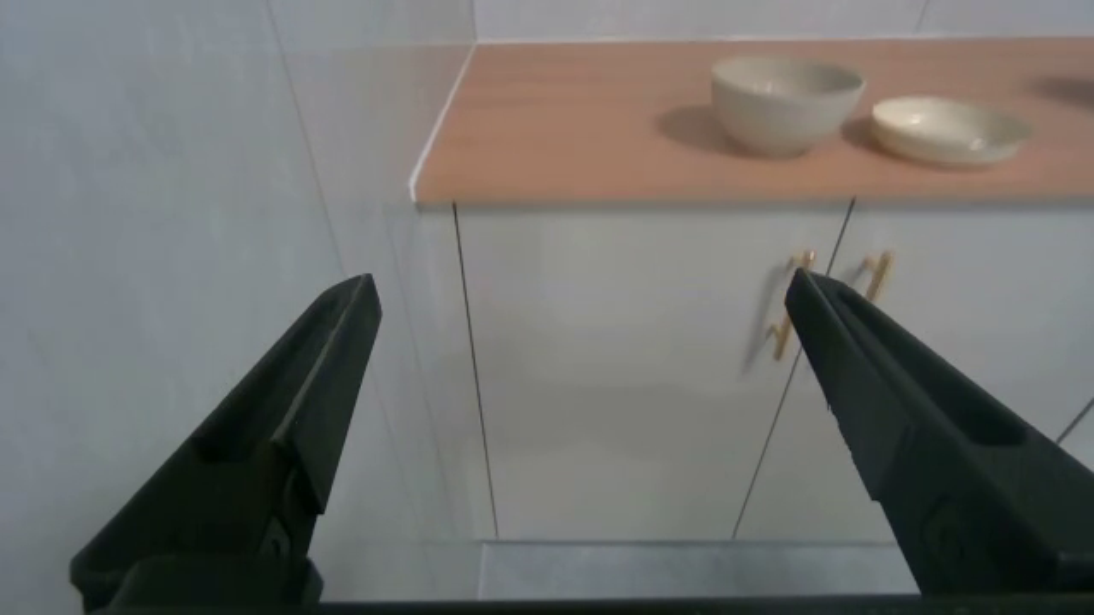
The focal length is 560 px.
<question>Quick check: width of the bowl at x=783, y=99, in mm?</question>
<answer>I'd estimate 125 mm.</answer>
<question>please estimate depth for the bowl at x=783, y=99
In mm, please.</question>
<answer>That's 494 mm.</answer>
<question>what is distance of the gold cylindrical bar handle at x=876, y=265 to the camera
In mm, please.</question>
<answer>That's 592 mm.</answer>
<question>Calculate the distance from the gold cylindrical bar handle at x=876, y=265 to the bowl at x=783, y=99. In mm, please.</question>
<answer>Just about 222 mm.</answer>
